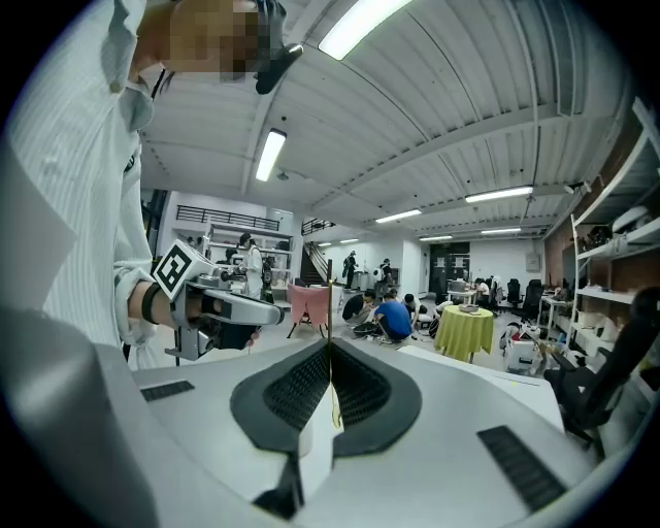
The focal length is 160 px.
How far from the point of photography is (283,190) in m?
3.588

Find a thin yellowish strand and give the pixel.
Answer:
(335, 408)

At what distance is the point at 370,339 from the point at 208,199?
8736 mm

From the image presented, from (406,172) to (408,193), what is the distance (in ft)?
2.817

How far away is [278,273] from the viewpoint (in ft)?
12.740

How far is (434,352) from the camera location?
6.296 ft

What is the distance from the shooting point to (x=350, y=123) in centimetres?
160.0

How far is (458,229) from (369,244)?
3.186m

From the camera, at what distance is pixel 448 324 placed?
149.6cm

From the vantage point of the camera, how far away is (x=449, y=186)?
8.548ft

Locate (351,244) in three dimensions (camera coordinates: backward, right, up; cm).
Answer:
(-541.4, 64.3, 62.4)

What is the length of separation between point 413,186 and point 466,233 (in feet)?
10.824

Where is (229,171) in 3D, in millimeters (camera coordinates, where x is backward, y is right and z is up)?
(-2667, -2187, 1928)

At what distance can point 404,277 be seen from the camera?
195.39 inches

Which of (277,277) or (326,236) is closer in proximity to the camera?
(277,277)

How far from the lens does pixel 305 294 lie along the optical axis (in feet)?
7.089

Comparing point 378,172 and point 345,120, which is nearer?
point 345,120

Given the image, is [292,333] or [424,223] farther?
[424,223]
